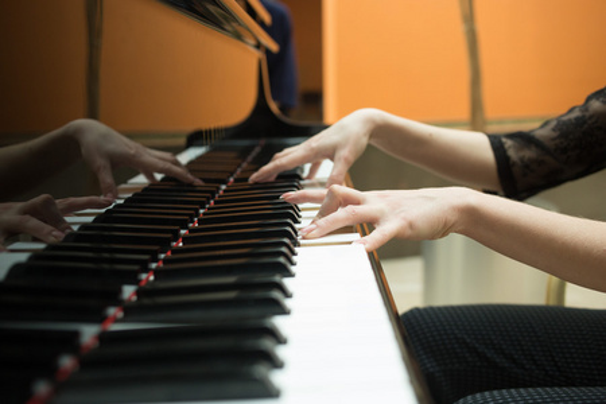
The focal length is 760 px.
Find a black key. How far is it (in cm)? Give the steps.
Position in the image: (182, 352)
Edge pixels: (82, 357), (276, 344)
Apparent size = √((276 - 82)² + (357 - 344)²) = 194 px
Real size ≈ 9.3 cm
Depth = focal length × real size / apparent size = 760 × 9.3 / 194 = 36.4 cm
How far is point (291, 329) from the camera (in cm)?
39.0
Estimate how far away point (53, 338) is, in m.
0.364
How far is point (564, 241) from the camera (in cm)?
49.3
